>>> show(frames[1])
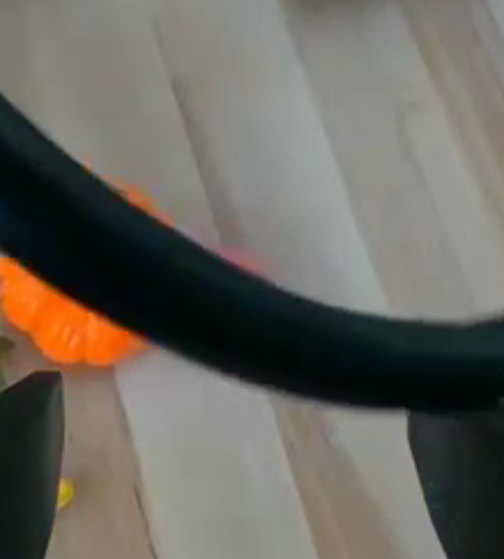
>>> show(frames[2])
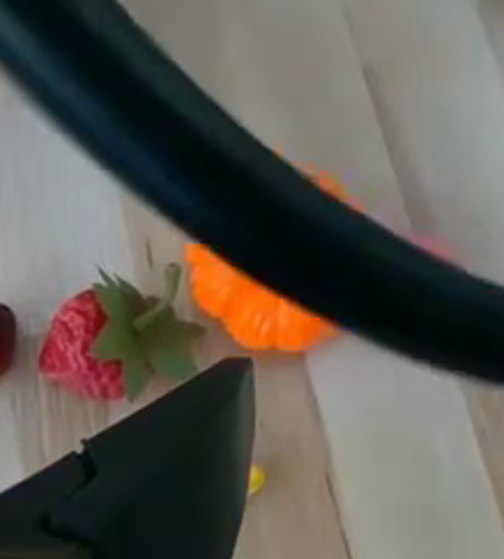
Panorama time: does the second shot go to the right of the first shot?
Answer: No.
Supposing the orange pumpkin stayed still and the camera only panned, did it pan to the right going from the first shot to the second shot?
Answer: No.
